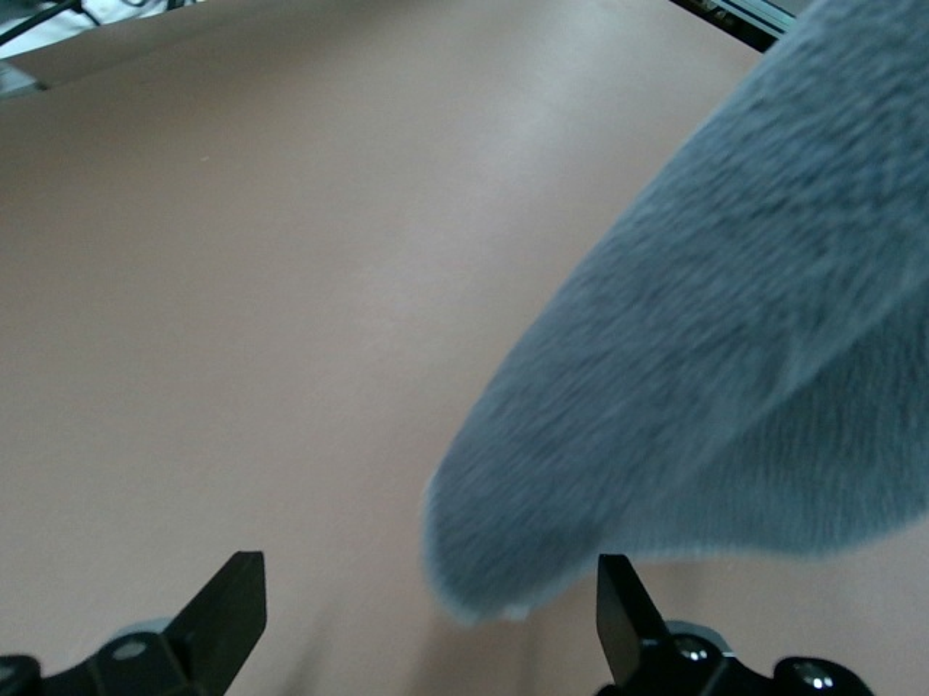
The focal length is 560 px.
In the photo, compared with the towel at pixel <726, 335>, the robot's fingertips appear lower.
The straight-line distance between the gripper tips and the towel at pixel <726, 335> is 10.3 centimetres.
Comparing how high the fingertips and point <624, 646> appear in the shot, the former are higher.
